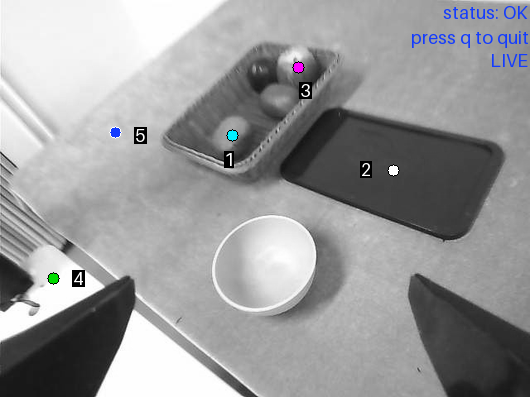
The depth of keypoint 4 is 55.0 cm.
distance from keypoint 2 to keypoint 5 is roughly 55.0 cm
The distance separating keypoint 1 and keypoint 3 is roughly 15.5 cm.
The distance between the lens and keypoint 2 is 51.2 cm.
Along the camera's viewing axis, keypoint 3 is 59.9 cm out.
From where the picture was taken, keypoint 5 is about 75.8 cm away.
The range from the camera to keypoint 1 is 57.0 cm.
